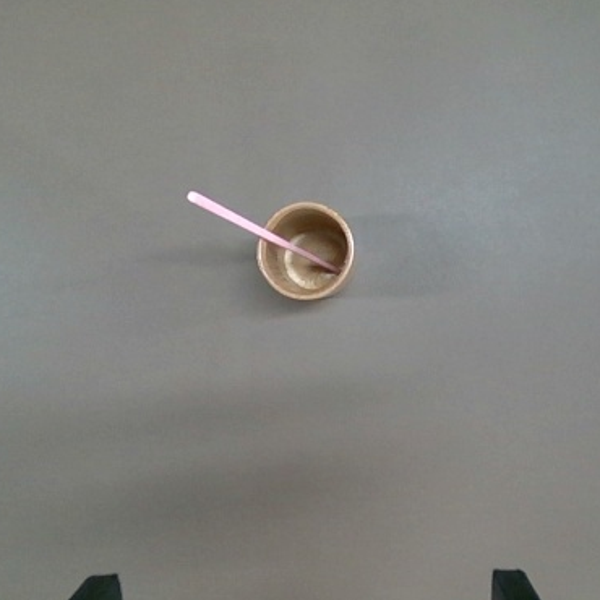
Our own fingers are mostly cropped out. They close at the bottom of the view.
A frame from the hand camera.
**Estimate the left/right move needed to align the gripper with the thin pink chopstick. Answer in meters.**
left by 0.053 meters

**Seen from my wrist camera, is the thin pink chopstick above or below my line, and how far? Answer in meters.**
up by 0.115 meters

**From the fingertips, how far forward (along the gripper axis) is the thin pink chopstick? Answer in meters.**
approximately 0.376 meters

